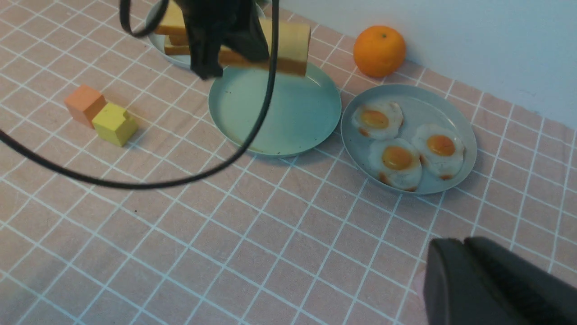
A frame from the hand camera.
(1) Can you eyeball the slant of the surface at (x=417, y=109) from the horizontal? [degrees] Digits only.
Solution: 2
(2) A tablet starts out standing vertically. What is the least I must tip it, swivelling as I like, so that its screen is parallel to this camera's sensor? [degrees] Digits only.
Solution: 56
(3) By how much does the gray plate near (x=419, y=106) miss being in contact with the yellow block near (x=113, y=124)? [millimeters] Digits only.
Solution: 272
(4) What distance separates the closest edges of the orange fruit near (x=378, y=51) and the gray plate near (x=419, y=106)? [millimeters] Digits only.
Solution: 22
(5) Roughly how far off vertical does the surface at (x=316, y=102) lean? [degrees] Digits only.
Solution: 86
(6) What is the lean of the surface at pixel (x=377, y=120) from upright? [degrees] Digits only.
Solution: 84
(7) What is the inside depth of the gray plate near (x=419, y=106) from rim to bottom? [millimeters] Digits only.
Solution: 14
